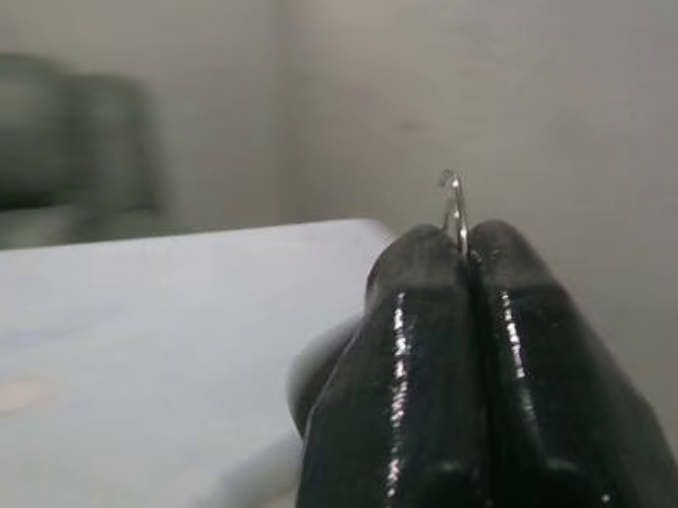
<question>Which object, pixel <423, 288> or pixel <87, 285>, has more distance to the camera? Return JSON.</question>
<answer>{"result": "pixel <87, 285>"}</answer>
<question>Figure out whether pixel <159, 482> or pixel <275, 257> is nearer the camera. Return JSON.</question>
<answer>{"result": "pixel <159, 482>"}</answer>
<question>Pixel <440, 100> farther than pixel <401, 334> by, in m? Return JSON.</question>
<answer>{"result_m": 0.829}</answer>
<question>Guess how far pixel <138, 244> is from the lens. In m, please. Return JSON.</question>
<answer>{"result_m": 0.908}</answer>
